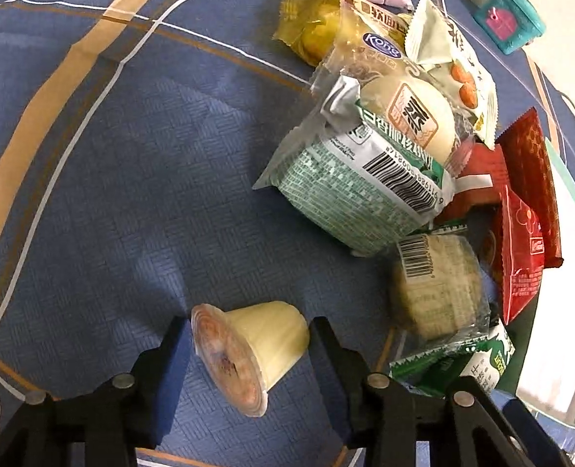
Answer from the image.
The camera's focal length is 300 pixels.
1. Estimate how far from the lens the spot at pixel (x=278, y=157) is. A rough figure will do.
Roughly 5in
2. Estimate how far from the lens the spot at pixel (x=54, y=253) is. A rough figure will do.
Roughly 4in
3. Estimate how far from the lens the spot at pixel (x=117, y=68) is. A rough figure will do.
Roughly 5in
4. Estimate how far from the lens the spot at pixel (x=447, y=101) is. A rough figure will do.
Roughly 5in
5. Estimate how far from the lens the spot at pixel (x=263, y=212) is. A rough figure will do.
Roughly 6in
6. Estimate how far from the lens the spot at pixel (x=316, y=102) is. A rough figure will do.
Roughly 5in
